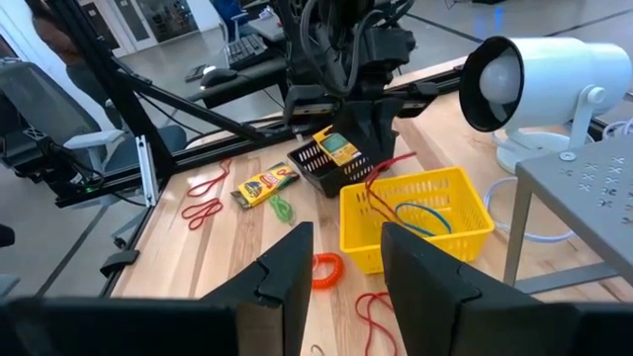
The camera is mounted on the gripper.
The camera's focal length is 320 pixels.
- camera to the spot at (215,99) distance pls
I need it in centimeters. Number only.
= 100.1
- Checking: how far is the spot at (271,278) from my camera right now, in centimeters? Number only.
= 6.6
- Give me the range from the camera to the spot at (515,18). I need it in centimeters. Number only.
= 357.5
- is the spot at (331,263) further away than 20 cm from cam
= Yes
